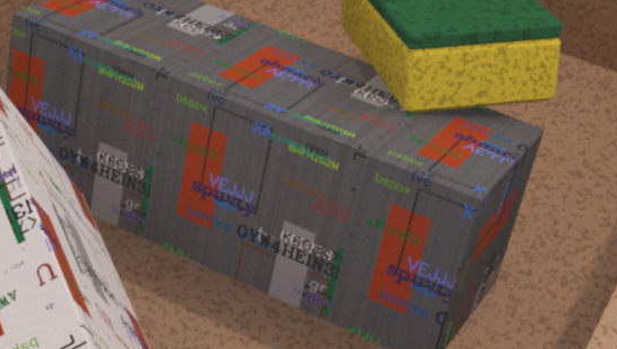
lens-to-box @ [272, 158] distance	46.7 cm.
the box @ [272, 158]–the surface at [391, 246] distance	5.2 cm.
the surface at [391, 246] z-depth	45.9 cm.
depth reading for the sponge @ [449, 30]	47.3 cm.
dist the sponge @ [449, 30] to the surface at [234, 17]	10.1 cm.
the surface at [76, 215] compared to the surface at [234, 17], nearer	The surface at [76, 215].
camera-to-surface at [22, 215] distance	36.8 cm.
